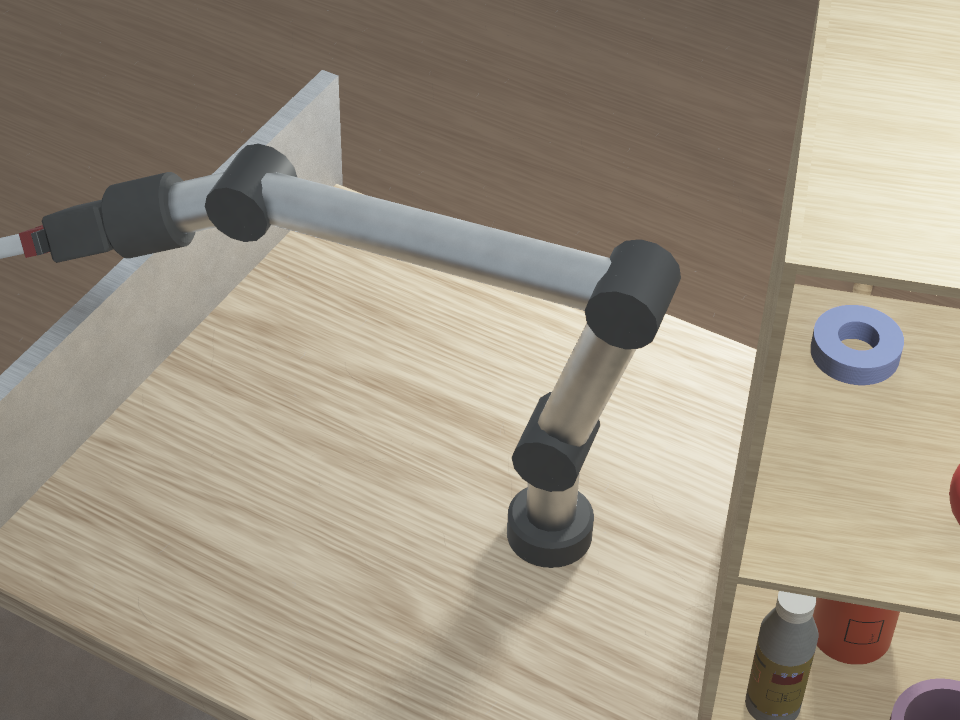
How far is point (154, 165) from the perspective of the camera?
120.94 inches

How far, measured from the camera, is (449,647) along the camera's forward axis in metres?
1.64

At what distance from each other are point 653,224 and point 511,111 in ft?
1.18

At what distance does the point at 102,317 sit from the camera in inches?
68.54

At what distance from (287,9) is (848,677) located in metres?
2.09

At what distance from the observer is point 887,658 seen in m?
1.63

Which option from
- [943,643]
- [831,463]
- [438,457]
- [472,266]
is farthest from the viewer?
[438,457]

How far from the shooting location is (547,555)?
1.69 meters

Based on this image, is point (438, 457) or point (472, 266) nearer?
point (472, 266)

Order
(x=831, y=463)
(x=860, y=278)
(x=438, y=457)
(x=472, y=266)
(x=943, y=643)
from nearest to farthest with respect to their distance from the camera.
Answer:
(x=860, y=278) → (x=831, y=463) → (x=472, y=266) → (x=943, y=643) → (x=438, y=457)

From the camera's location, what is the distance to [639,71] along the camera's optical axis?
129.00 inches

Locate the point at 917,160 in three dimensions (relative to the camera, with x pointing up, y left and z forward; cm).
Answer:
(12.4, -27.2, 117.7)

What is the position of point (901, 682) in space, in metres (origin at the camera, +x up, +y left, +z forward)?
(-0.274, -0.359, 1.613)

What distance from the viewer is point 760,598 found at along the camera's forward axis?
1673 mm

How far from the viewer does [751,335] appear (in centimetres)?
282.5

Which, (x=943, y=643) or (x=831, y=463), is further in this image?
(x=943, y=643)

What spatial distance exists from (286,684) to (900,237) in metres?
0.72

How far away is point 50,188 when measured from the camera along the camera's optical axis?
302.6 centimetres

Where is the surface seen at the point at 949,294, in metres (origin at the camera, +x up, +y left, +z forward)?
(0.038, -0.272, 1.100)

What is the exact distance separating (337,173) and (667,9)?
149.6 cm

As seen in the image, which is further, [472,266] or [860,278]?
[472,266]

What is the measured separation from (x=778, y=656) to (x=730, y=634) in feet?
0.44

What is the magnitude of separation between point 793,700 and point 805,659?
56 millimetres
